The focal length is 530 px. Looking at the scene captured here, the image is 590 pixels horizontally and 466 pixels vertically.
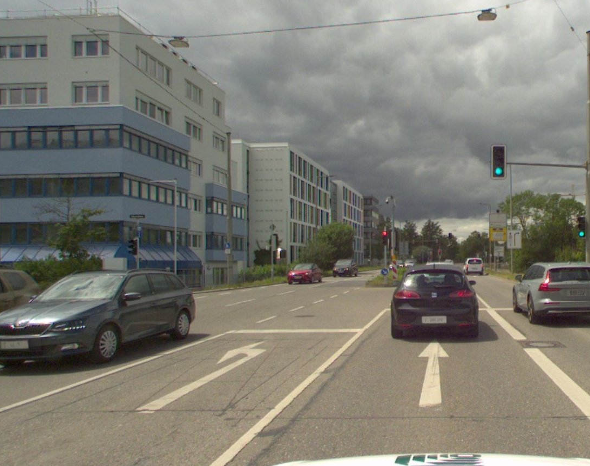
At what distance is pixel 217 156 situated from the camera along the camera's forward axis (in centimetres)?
6234

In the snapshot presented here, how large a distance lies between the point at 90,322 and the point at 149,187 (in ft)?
132

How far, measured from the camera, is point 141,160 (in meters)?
47.4

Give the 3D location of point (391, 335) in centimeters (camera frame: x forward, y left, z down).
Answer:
(1028, -193, 201)

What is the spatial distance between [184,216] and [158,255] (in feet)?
21.9

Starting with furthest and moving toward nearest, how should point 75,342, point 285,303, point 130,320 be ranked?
1. point 285,303
2. point 130,320
3. point 75,342

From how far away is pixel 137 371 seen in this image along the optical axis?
8.32 metres

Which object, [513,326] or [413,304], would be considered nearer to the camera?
[413,304]

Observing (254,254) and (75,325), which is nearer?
(75,325)

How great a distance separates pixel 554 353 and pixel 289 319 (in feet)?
26.2

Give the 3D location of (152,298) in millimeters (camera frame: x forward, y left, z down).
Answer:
(10721, 2472, 1213)

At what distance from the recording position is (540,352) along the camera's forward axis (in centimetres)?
774

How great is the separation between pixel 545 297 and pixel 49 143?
4435 cm

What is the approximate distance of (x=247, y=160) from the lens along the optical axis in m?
83.2

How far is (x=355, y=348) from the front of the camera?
30.1ft

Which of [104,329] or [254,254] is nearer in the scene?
[104,329]

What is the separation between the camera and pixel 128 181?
1812 inches

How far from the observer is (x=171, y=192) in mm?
51901

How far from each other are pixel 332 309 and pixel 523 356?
32.1 feet

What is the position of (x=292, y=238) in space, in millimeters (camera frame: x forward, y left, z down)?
(81989, -317, 851)

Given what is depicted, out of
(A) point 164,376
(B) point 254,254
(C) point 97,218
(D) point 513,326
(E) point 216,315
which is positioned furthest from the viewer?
(B) point 254,254

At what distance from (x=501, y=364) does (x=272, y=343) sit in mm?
4440

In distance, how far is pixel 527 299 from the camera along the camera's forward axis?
39.9 feet
